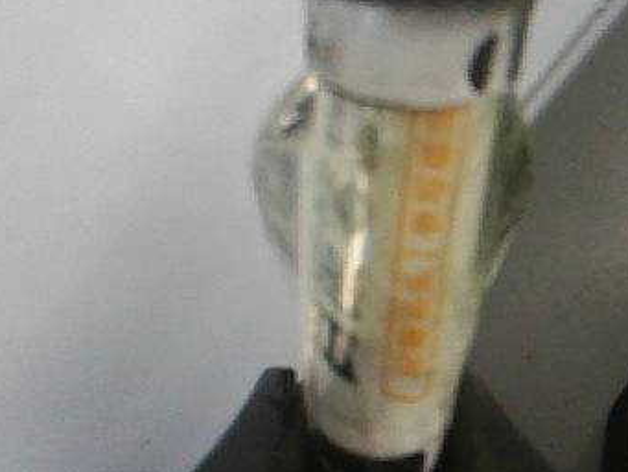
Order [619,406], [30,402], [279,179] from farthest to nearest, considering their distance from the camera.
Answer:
[619,406]
[30,402]
[279,179]

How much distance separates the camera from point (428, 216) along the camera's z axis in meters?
0.08

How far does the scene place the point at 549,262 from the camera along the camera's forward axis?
1.05 metres

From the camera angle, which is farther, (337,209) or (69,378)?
(69,378)

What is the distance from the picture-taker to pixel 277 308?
1.166 feet

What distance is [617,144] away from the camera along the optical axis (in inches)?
40.91

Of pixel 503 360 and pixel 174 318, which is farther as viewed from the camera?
pixel 503 360

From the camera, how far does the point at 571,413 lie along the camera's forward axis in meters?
1.04

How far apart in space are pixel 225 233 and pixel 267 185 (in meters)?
0.23

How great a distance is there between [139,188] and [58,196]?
26 millimetres

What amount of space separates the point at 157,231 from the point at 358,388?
21.0 cm

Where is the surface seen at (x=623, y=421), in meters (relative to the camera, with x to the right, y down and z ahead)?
(0.343, 0.205, 0.985)

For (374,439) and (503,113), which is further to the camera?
(374,439)

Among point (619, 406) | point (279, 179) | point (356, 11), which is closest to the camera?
point (356, 11)

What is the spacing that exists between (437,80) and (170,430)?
0.30 m

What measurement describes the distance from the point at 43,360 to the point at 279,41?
0.417 ft

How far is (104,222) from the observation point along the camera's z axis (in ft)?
0.94

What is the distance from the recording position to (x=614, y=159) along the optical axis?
1039mm

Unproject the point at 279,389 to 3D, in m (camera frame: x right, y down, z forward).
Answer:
(-0.004, 0.019, 0.114)

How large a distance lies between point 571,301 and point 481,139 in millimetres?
1013

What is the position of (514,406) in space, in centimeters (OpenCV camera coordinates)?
(23.7, 20.1, 105.5)

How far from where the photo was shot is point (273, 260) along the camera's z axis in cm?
34.2

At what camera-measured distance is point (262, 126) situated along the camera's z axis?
30.3 cm
